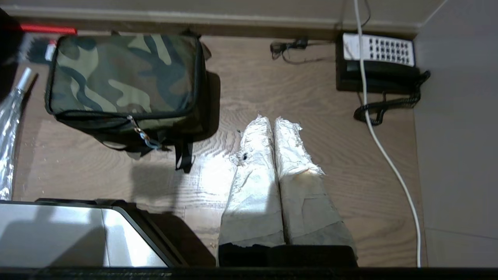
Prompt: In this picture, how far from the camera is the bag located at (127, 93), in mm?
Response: 526

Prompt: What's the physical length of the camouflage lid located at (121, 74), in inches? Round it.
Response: 12

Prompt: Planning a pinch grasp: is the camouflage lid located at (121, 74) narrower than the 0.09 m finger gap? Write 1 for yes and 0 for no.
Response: 0

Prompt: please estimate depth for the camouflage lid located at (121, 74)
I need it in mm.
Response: 531

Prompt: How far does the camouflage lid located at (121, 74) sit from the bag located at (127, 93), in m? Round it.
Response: 0.04

